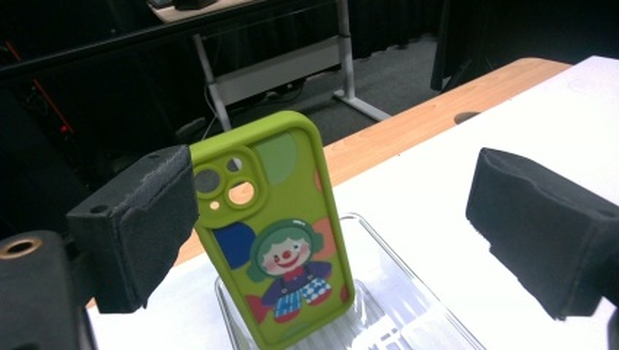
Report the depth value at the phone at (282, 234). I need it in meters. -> approx. 0.179 m
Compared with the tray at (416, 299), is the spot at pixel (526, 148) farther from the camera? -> yes
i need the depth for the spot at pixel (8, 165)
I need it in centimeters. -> approx. 100.2 cm
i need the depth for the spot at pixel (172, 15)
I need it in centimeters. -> approx. 96.9 cm
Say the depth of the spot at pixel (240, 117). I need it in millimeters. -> approx. 1959 mm
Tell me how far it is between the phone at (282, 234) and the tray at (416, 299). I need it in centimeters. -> approx. 12.4 cm
